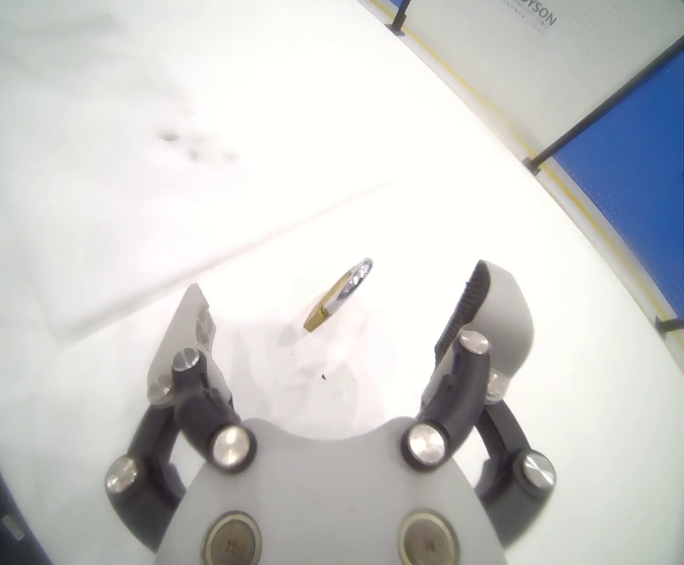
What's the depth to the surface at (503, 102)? 1696 millimeters
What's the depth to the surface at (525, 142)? 1719 millimeters
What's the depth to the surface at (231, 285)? 178 millimeters
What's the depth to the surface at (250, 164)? 223 millimeters
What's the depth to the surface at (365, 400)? 180 millimeters
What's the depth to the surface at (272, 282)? 190 millimeters
